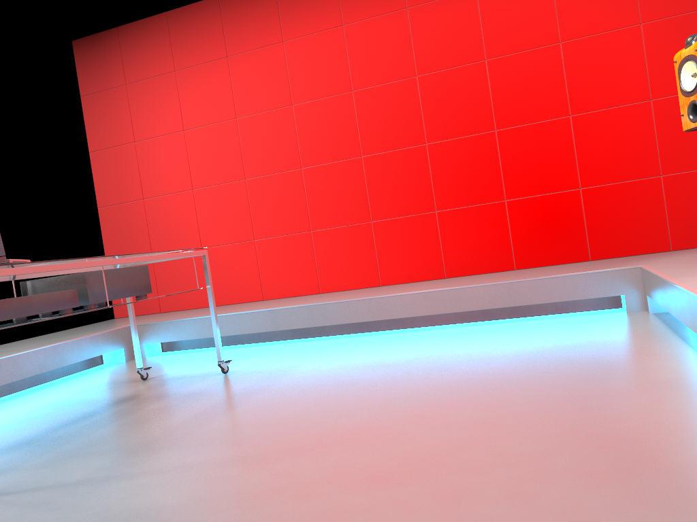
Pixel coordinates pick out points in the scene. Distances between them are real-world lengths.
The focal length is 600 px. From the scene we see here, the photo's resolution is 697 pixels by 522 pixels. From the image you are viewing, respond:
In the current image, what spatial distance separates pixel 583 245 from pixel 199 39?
341cm

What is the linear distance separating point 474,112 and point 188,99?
92.9 inches

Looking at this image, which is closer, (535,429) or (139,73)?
(535,429)

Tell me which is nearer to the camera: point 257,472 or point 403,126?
point 257,472

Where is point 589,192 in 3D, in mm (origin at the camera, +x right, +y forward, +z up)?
(1634, 4099, 469)

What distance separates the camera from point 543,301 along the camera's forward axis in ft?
11.4

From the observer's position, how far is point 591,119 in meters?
4.07

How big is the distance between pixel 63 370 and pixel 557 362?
3.18 m

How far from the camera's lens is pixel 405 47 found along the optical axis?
4428 mm

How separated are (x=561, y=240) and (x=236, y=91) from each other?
2.77m

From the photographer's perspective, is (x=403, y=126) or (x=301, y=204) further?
(x=301, y=204)

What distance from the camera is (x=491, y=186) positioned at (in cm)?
430

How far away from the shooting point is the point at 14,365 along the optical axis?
3439mm

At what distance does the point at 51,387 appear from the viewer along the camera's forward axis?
3.64 meters

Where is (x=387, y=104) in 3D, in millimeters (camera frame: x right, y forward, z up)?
(291, 4494, 1168)

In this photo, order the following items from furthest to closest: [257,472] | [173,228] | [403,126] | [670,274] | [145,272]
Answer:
[173,228] → [403,126] → [145,272] → [670,274] → [257,472]

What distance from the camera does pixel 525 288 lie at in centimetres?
350

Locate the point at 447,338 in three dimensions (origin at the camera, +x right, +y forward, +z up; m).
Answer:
(0.55, 3.37, -0.43)

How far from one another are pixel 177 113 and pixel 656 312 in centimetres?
389

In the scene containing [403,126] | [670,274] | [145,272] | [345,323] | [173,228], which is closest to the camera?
[670,274]

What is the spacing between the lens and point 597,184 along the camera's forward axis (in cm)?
408

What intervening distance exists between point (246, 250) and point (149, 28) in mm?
2065

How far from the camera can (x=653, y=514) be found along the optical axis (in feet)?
3.71
